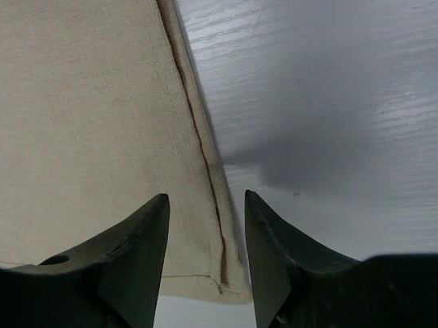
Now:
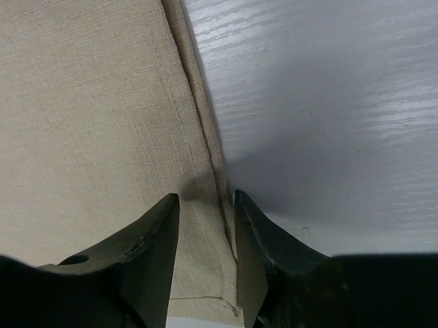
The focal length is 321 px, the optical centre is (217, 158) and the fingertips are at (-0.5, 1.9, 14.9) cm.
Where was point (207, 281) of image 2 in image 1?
[197, 259]
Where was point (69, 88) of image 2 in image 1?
[74, 80]
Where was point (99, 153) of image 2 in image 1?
[100, 140]
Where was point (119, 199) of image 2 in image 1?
[117, 183]
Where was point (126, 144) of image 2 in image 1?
[129, 129]
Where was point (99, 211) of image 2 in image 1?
[98, 194]
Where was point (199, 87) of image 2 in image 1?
[191, 82]
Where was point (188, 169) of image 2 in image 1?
[182, 154]
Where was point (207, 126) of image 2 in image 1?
[198, 116]
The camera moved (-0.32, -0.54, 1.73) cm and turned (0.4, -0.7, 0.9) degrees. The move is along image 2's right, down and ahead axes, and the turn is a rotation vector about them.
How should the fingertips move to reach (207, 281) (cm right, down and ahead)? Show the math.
Match in image 1: (197, 259)
Lens distortion: small
Corrected for the turn = (197, 259) rotated by (-0.4, 0.7, -0.9) degrees = (203, 262)
Shift in y = 262 - 281 = -19 px
Pixels from centre = 262 - 158 = 104 px
Depth = (focal length * move down - pixels from centre * move ahead) / shift = (321 * (-0.54) - 104 * 1.73) / (-19) = (-173.34 - 179.92) / (-19) = -353.26 / (-19) = 18.6 cm
Right of the camera = (x - centre x) * depth / focal length = (207 - 217) * 18.6 / 321 = -0.6 cm
Down from the camera = (y - centre y) * depth / focal length = (281 - 158) * 18.6 / 321 = 7.1 cm
Offset = (right, down, depth) - fingertips = (-0.6, 7.1, 18.6) - (-0.5, 1.9, 14.9) = (-0.1, 5.2, 3.7) cm
Is that point where the fingertips would close? no
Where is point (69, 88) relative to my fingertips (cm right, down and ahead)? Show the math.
Match in image 1: (74, 80)
Lens distortion: small, but the shift is too small to rely on once the turn is undone
Depth by eye ≈ 15.3 cm
Right of the camera = (x - centre x) * depth / focal length = (69 - 217) * 15.3 / 321 = -7.1 cm
Down from the camera = (y - centre y) * depth / focal length = (88 - 158) * 15.3 / 321 = -3.3 cm
Offset = (right, down, depth) - fingertips = (-7.1, -3.3, 15.3) - (-0.5, 1.9, 14.9) = (-6.6, -5.2, 0.4) cm
Is that point where the fingertips would close? no
